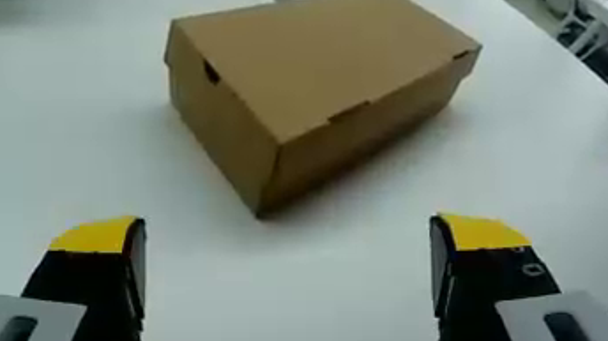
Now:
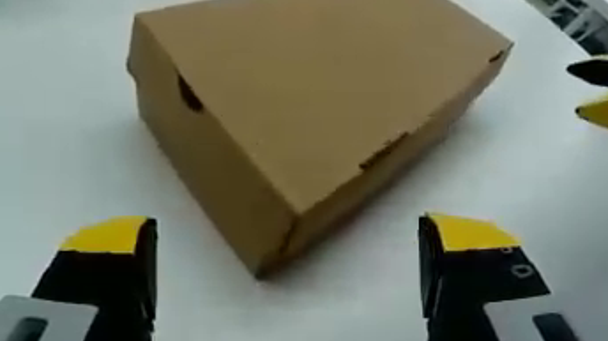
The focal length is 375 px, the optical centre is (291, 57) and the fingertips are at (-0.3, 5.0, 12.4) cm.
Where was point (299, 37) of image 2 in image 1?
[294, 36]
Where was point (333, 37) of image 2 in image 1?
[320, 37]
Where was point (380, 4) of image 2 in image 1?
[367, 13]
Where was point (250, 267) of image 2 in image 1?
[251, 208]
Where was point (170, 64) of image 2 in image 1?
[197, 52]
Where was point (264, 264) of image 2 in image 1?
[263, 202]
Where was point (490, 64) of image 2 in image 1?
[455, 60]
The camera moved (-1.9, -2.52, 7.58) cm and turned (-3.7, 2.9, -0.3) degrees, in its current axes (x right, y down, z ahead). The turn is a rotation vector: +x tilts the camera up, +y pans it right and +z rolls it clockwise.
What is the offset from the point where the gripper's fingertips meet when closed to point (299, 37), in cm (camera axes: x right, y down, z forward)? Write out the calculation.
In image 1: (294, 36)
Lens distortion: small
With the camera's turn undone = (294, 36) rotated by (3.7, -2.9, 0.3) degrees = (275, 12)
Shift in y = 12 − 37 = -25 px
Pixels from centre = 12 − 57 = -45 px
Depth = (focal length × move down − pixels from centre × move ahead) ÷ shift = (375 × (-2.52) − (-45) × 7.58) ÷ (-25) = (-945 − (-341.1)) ÷ (-25) = -603.9 ÷ (-25) = 24.2 cm
Right of the camera = (x − centre x) × depth ÷ focal length = (299 − 291) × 24.2 ÷ 375 = 0.5 cm
Down from the camera = (y − centre y) × depth ÷ focal length = (37 − 57) × 24.2 ÷ 375 = -1.3 cm
From the fingertips = (right, down, depth) − fingertips = (0.5, -1.3, 24.2) − (-0.3, 5.0, 12.4) = (0.8, -6.3, 11.8) cm
If I closed now, would that point be between the fingertips? no
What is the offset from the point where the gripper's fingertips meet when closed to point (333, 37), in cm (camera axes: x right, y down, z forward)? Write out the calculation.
In image 1: (320, 37)
Lens distortion: small
With the camera's turn undone = (320, 37) rotated by (3.7, -2.9, 0.3) degrees = (301, 13)
Shift in x = 301 − 333 = -32 px
Pixels from centre = 301 − 291 = 10 px
Depth = (focal length × move right − pixels from centre × move ahead) ÷ shift = (375 × (-1.9) − 10 × 7.58) ÷ (-32) = (-712.5 − 75.8) ÷ (-32) = -788.3 ÷ (-32) = 24.6 cm
Right of the camera = (x − centre x) × depth ÷ focal length = (333 − 291) × 24.6 ÷ 375 = 2.8 cm
Down from the camera = (y − centre y) × depth ÷ focal length = (37 − 57) × 24.6 ÷ 375 = -1.3 cm
From the fingertips = (right, down, depth) − fingertips = (2.8, -1.3, 24.6) − (-0.3, 5.0, 12.4) = (3.1, -6.3, 12.2) cm
If I closed now, would that point be between the fingertips? no
